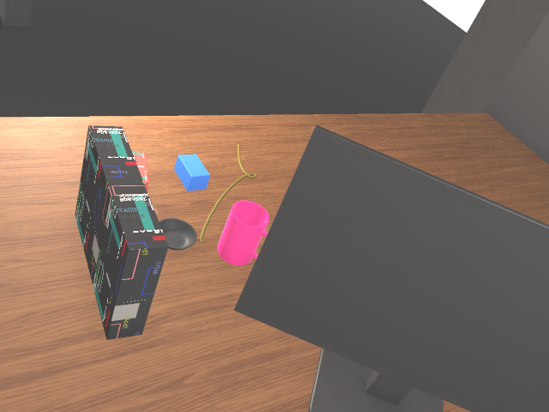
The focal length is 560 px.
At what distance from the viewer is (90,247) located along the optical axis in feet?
2.940

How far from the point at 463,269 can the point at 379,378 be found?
0.258 m

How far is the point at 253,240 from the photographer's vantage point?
0.998 meters

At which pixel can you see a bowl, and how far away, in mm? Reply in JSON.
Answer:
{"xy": [177, 233], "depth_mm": 1037}

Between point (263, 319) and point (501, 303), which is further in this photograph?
point (263, 319)

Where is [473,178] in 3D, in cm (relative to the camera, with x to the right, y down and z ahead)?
(56.4, -7.9, 160.5)

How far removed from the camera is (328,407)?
0.854 m

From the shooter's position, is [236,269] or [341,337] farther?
[236,269]

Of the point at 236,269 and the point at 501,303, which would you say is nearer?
the point at 501,303

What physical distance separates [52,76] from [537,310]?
98.59 inches

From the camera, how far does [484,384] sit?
2.667ft

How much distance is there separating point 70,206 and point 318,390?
0.533m

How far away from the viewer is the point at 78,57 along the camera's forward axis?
9.447 ft

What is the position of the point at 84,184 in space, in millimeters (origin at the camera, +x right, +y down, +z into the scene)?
(-309, -34, 918)

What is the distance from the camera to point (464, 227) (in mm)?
676

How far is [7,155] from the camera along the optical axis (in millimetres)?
1050

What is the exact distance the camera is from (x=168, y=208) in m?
1.087

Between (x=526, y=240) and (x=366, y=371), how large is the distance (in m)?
0.380

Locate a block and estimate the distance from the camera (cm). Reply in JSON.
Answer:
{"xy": [191, 172], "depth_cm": 113.1}
